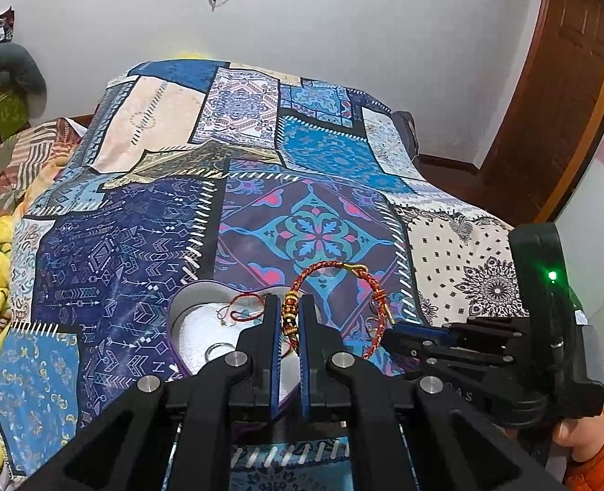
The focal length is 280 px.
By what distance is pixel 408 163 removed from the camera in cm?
65.1

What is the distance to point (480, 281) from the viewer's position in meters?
0.289

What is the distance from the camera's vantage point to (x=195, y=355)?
152 mm

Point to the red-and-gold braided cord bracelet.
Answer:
[305, 286]

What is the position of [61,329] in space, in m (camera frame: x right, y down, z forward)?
(-0.219, 0.081, 0.182)

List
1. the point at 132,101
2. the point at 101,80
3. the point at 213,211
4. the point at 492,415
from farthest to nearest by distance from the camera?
1. the point at 101,80
2. the point at 132,101
3. the point at 213,211
4. the point at 492,415

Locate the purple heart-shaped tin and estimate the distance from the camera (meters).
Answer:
[198, 333], 0.166 meters

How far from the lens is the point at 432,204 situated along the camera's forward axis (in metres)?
0.388

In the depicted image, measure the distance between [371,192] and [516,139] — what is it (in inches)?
75.86

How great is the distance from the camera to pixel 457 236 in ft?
1.103

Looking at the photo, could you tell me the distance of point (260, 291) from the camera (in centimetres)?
22.4

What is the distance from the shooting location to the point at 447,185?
1.759 meters

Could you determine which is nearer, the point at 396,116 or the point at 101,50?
the point at 101,50

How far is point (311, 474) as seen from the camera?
128mm

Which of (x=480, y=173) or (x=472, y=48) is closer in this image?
(x=472, y=48)

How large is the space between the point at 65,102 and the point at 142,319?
161.6 cm

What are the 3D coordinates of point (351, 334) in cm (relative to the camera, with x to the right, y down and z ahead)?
(4.1, 7.2, 22.1)

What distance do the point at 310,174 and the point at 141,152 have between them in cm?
30.2

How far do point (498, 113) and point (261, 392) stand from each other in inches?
93.35
